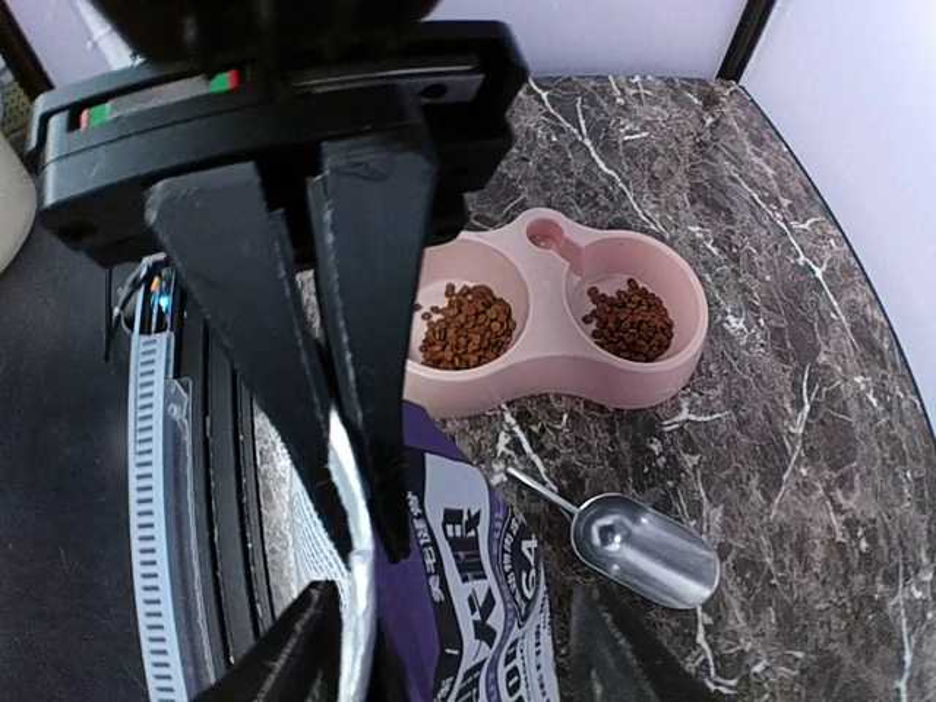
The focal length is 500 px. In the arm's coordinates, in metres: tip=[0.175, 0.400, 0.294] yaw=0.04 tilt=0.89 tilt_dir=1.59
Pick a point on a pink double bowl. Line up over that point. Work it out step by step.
Pink double bowl: pixel (541, 262)
Spot straight below the gripper: (451, 596)
Gap right in the image ≈ 0.078 m
Gap up in the image ≈ 0.249 m
Image right, in the arm's axes = (cos(yaw), sin(yaw)) = (cos(0.04), sin(0.04)) = (0.999, 0.040)
Image up, in the arm's axes = (-sin(yaw), cos(yaw)) = (-0.040, 0.999)
Move = gap right × image right + gap up × image up = 0.078 × (0.999, 0.040) + 0.249 × (-0.040, 0.999) = (0.068, 0.252) m
Target = tip + move = (0.175, 0.400) + (0.068, 0.252) = (0.243, 0.652) m
Distance to move = √(0.068² + 0.252²) = 0.261 m
Lined up before the move (within 0.02 m)? 0.261 ≥ 0.02, so no
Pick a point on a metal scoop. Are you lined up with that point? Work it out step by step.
Metal scoop: pixel (638, 547)
Spot straight below the gripper: (451, 596)
Gap right in the image ≈ 0.135 m
Gap up in the image ≈ 0.019 m
Image right, in the arm's axes = (cos(yaw), sin(yaw)) = (cos(0.04), sin(0.04)) = (0.999, 0.040)
Image up, in the arm's axes = (-sin(yaw), cos(yaw)) = (-0.040, 0.999)
Move = gap right × image right + gap up × image up = 0.135 × (0.999, 0.040) + 0.019 × (-0.040, 0.999) = (0.134, 0.024) m
Target = tip + move = (0.175, 0.400) + (0.134, 0.024) = (0.309, 0.424) m
Distance to move = √(0.134² + 0.024²) = 0.136 m
Lined up (within 0.02 m)? 0.136 ≥ 0.02, so no
